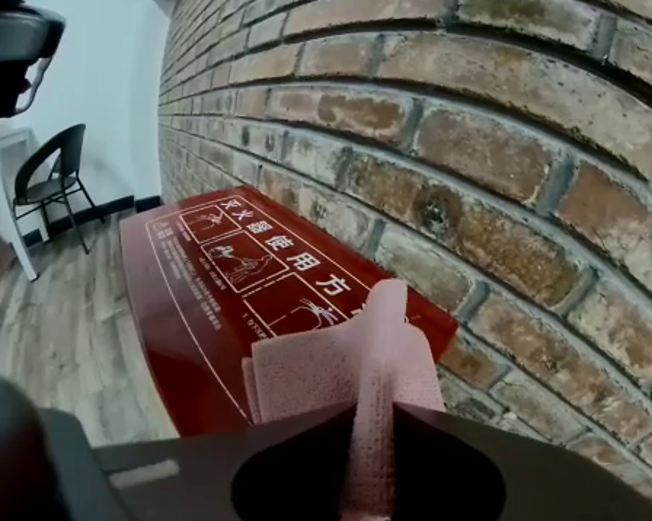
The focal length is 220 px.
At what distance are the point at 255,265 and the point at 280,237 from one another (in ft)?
0.163

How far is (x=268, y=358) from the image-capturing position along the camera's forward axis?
0.425ft

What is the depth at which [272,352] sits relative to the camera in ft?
0.431

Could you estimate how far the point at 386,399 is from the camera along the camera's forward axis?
0.255 feet

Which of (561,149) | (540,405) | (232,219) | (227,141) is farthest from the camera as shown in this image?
(227,141)

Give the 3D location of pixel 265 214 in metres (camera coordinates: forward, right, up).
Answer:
(0.269, -0.072, 0.055)

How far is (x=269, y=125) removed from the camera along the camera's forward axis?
316 mm

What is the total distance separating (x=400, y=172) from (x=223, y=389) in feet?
0.681

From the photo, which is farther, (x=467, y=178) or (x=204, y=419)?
(x=467, y=178)

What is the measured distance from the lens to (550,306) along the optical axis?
0.110 meters

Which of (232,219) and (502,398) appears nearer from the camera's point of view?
(502,398)

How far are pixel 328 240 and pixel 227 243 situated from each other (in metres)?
0.098

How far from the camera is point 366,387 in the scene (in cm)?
8.5

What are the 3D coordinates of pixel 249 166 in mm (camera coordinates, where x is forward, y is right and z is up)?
(389, -138, 166)

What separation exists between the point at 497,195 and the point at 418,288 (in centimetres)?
11.0

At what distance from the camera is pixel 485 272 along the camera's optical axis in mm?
148

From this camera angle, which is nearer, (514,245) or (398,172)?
(514,245)

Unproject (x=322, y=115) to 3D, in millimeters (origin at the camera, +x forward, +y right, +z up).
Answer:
(238, -10, 165)

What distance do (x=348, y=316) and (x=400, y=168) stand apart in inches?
5.41

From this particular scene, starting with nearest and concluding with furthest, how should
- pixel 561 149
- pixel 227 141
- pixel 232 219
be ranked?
pixel 561 149 < pixel 232 219 < pixel 227 141

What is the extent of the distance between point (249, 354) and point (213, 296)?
0.179 feet

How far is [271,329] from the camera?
0.448 feet

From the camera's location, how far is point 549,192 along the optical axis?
10.1 centimetres
